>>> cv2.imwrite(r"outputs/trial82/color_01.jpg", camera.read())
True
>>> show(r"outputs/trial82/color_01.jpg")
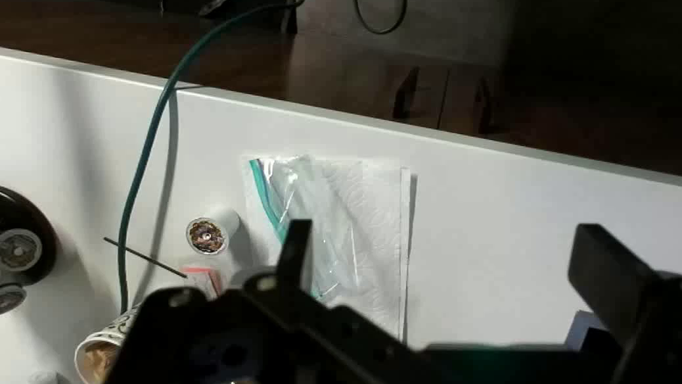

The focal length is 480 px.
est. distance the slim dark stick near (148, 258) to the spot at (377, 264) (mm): 294
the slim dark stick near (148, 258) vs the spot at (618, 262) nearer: spot at (618, 262)
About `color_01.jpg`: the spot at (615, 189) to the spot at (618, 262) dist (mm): 353
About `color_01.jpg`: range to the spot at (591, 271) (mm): 146
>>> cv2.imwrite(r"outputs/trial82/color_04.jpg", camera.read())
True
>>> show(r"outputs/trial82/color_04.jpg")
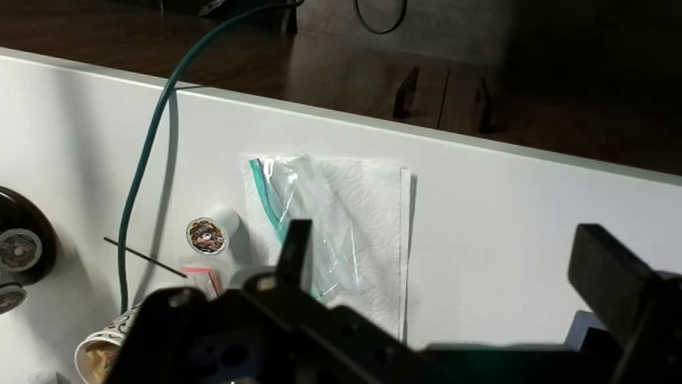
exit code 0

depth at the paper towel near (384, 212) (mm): 508
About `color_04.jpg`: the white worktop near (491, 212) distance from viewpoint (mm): 478
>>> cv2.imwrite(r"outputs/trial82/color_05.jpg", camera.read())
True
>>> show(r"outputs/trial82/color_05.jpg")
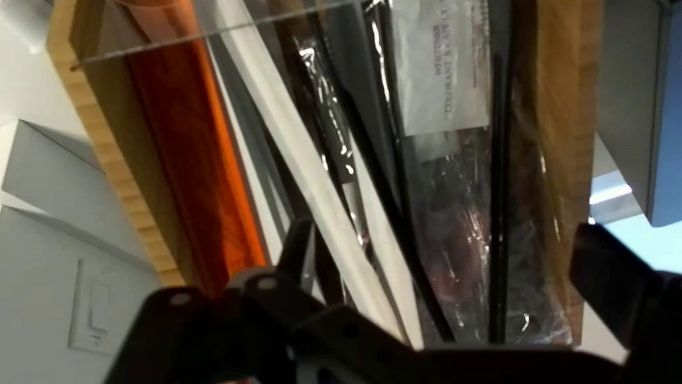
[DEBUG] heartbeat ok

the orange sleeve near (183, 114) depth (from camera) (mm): 182
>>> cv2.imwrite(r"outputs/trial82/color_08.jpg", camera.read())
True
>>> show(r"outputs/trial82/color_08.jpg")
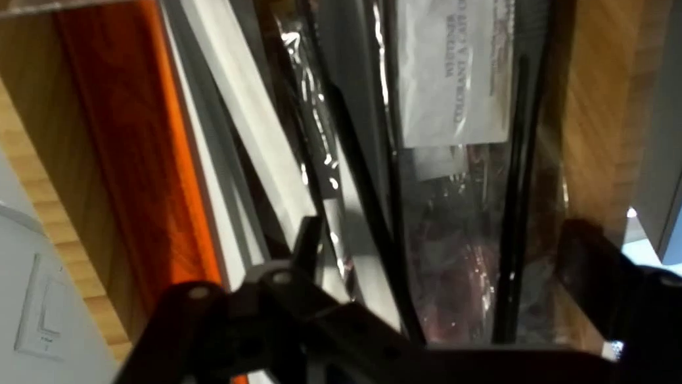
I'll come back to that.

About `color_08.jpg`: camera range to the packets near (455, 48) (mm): 154
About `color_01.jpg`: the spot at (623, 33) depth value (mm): 1153
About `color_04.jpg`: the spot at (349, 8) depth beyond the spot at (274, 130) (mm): 773
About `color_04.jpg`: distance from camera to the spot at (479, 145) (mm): 460
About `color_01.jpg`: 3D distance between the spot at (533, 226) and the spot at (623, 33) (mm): 940
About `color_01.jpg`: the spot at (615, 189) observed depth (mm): 437
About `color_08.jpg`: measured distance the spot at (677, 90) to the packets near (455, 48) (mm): 99
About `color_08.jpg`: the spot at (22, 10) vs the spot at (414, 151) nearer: spot at (22, 10)
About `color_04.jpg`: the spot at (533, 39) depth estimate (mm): 1203
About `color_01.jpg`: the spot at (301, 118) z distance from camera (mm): 490
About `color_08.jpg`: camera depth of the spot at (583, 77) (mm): 144
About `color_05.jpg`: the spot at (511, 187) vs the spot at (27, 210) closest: spot at (511, 187)
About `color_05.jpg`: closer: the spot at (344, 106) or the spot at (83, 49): spot at (83, 49)
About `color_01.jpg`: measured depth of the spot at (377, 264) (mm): 534
